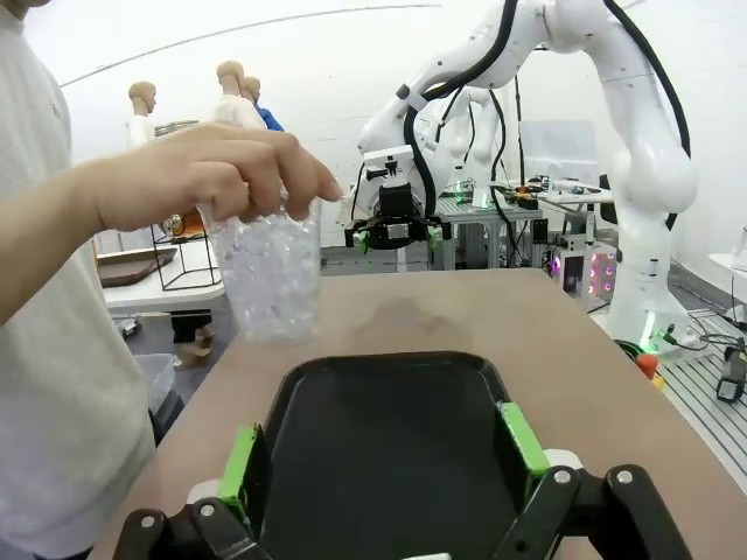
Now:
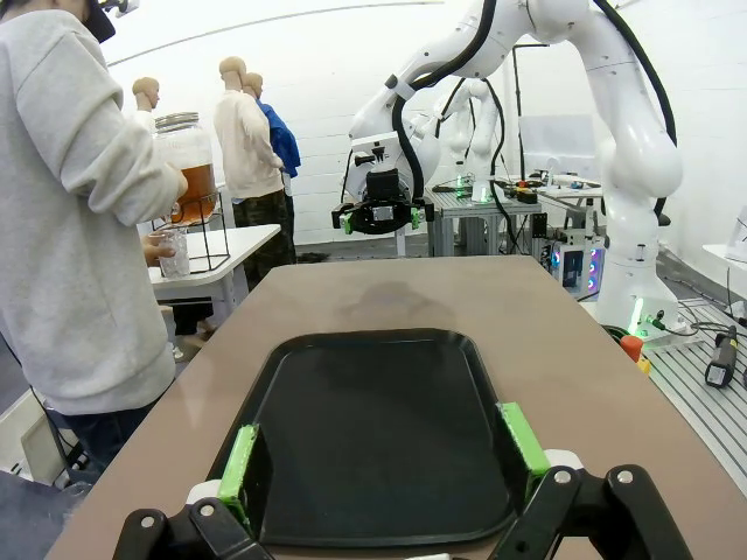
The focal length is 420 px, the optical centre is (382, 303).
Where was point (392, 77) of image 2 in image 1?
[404, 87]
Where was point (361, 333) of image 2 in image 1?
[377, 356]
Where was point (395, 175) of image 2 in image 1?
[408, 190]
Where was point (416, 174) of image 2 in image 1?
[428, 188]
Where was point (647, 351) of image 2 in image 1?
[659, 367]
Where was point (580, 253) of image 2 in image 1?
[581, 259]
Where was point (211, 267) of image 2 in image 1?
[214, 281]
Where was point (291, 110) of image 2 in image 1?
[288, 113]
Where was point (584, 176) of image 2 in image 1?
[585, 182]
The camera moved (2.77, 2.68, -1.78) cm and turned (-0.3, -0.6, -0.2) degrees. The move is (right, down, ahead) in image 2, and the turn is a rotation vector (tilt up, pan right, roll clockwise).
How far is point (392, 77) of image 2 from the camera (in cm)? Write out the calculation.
Match in image 1: (404, 87)
Lens distortion: too large to triangulate
Depth by eye ≈ 70.1 cm
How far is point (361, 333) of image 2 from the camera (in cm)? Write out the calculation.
Match in image 1: (377, 356)
Lens distortion: small
Without the rotation = (377, 356) rotated by (0.3, 0.6, 0.2) degrees = (381, 354)
Shift in y = 354 - 333 = 21 px
Pixels from centre = 354 - 303 = 51 px
Depth = (focal length * move down - pixels from centre * move ahead) / shift = (420 * 2.68 - 51 * (-1.78)) / 21 = (1125.6 - (-90.78)) / 21 = 1216.38 / 21 = 57.9 cm
